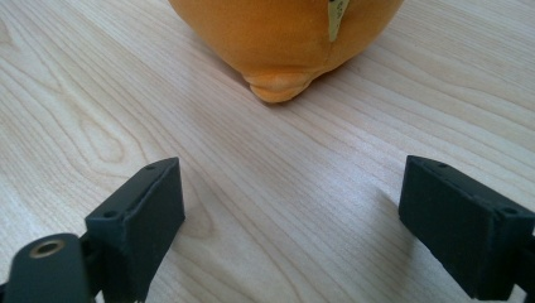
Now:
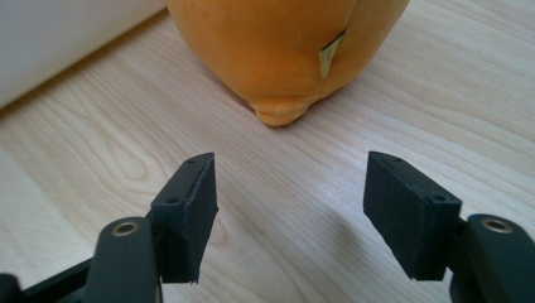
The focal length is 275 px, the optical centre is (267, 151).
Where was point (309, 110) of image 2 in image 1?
[312, 86]
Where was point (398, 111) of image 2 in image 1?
[412, 90]
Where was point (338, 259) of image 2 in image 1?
[343, 257]
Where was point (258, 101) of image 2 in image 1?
[253, 72]
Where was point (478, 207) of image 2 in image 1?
hidden
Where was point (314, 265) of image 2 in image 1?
[315, 264]
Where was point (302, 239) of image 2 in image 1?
[301, 232]
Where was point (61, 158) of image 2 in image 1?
[24, 135]
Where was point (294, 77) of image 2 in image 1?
[296, 41]
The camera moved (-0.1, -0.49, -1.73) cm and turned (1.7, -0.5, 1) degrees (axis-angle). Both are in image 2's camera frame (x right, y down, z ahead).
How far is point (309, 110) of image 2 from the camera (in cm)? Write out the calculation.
In image 1: (312, 86)
Lens distortion: small
With the camera's turn undone = (312, 86) rotated by (-1.7, 0.5, -1) degrees = (313, 94)
Disparity in y = 94 − 110 = -16 px
Pixels from centre = 94 − 151 = -57 px
Depth = (focal length × move down − pixels from centre × move ahead) / disparity = (275 × (-0.49) − (-57) × (-1.73)) / (-16) = (-134.75 − 98.61) / (-16) = -233.36 / (-16) = 14.6 cm
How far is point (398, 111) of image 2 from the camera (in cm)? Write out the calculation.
In image 1: (412, 90)
Lens distortion: small
With the camera's turn undone = (412, 90) rotated by (-1.7, 0.5, -1) degrees = (413, 96)
Disparity in x = 413 − 398 = 15 px
Pixels from centre = 413 − 267 = 146 px
Depth = (focal length × move right − pixels from centre × move ahead) / disparity = (275 × (-0.1) − 146 × (-1.73)) / 15 = (-27.5 − (-252.58)) / 15 = 225.08 / 15 = 15.0 cm
